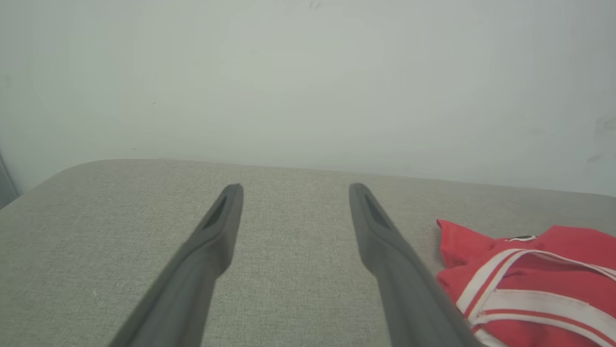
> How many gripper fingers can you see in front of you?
There are two gripper fingers in view.
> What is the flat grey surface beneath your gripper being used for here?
It is used as a surface to rest things on.
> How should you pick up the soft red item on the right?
Pinch a raised fold and lift gently.
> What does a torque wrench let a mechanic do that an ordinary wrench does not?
It lets them tighten a bolt to a set torque.
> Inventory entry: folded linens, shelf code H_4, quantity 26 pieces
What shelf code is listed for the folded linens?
H_4
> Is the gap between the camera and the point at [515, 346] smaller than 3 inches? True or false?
False
